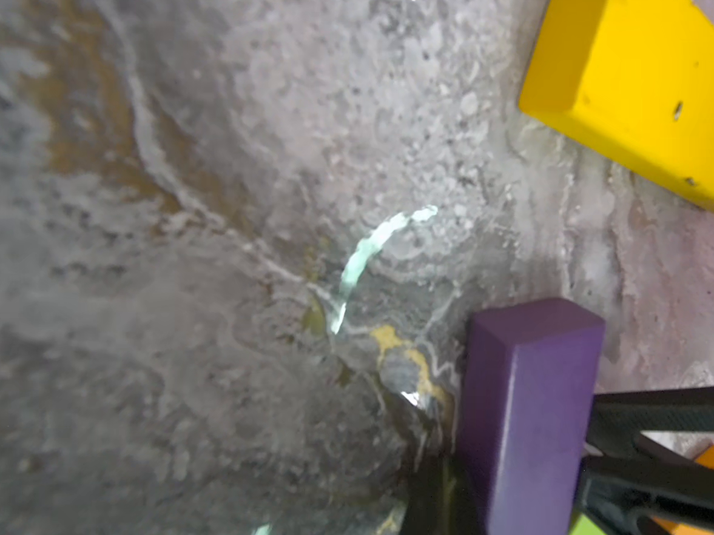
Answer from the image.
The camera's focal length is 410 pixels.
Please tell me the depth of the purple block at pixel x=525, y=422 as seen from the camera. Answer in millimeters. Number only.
81
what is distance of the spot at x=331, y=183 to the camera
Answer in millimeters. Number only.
69
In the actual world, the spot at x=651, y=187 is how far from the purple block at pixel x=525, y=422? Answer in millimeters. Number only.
70
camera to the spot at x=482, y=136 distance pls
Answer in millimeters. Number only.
76
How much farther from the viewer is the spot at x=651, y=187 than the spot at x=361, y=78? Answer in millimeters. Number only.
32
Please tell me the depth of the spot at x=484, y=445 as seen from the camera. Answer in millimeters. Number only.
85
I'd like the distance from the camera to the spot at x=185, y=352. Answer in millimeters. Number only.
70
